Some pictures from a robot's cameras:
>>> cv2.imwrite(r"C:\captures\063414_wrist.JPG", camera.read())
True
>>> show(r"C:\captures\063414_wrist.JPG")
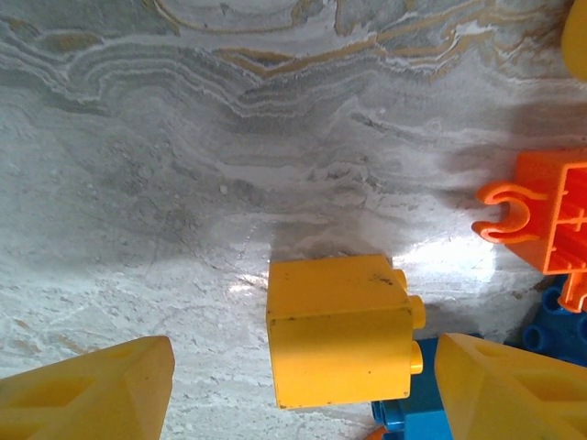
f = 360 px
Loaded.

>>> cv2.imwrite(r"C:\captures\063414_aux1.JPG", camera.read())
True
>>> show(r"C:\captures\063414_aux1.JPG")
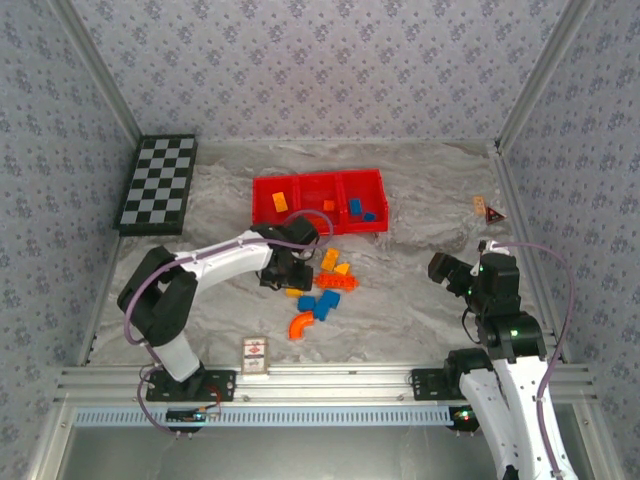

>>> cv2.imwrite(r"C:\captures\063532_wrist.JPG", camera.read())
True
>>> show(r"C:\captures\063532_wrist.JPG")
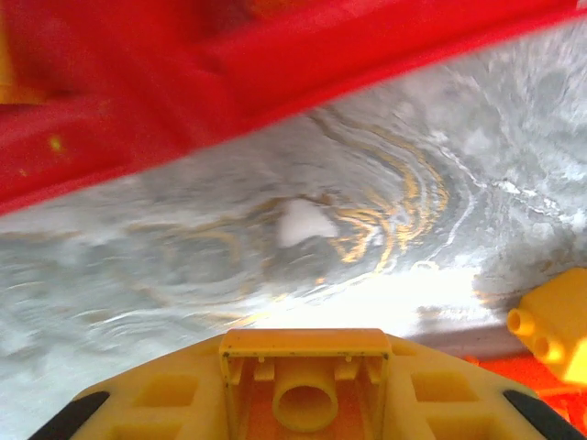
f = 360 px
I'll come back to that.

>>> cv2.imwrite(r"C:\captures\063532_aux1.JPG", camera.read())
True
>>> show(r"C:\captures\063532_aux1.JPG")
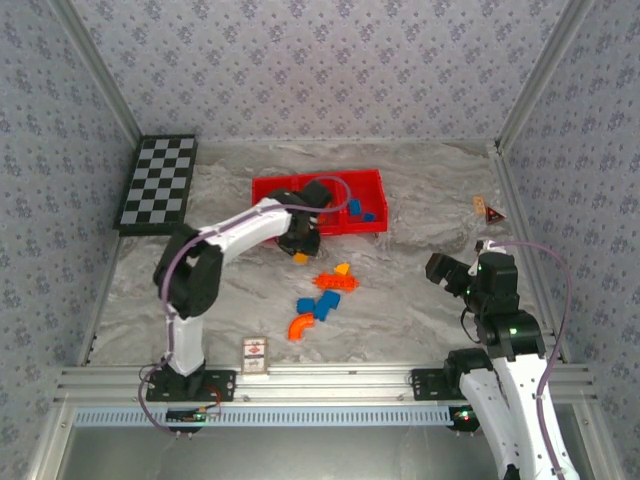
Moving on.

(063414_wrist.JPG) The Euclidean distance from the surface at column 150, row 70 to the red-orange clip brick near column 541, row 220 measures 11.5 cm.
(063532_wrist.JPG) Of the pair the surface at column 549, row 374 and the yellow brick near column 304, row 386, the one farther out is the surface at column 549, row 374.
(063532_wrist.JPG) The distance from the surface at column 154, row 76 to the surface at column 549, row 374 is 16.3 cm.
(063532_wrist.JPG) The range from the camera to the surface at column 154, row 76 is 7.4 cm.
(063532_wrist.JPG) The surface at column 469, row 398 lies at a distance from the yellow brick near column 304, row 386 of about 3.5 cm.
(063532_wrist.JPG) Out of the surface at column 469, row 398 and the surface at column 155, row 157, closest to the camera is the surface at column 469, row 398.
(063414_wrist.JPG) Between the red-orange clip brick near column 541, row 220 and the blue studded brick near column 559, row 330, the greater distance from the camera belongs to the blue studded brick.
